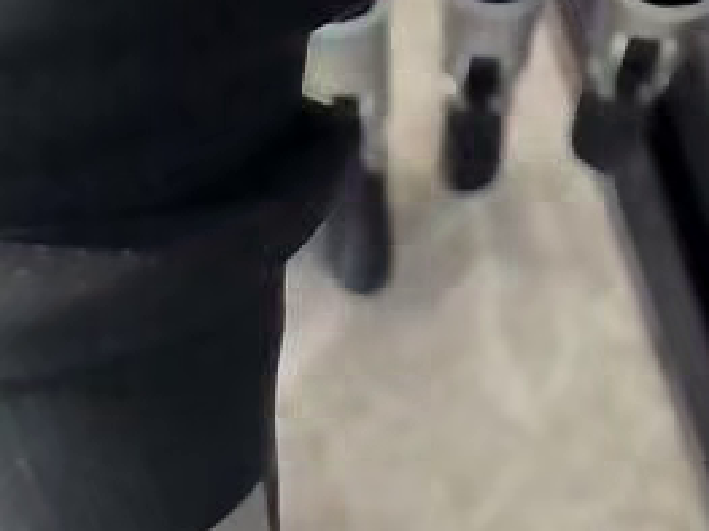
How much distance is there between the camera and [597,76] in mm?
176

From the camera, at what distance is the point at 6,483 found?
0.066 m

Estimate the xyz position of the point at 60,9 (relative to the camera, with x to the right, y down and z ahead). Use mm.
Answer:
(-17, -15, 48)

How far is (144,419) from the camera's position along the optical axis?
0.067 metres

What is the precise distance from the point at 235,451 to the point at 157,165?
2.8 centimetres

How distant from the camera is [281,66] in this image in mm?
62

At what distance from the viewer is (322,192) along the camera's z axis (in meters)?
0.071

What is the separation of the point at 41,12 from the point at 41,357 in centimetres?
2.5

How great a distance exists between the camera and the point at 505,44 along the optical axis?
166mm

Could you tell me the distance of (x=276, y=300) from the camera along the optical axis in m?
0.072

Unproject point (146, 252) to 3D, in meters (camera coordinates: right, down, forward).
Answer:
(-0.015, -0.001, 0.060)

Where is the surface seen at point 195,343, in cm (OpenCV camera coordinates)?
(-1.3, 0.6, 6.6)

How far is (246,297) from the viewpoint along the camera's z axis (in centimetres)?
6.7

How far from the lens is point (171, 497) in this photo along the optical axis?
7.1 centimetres
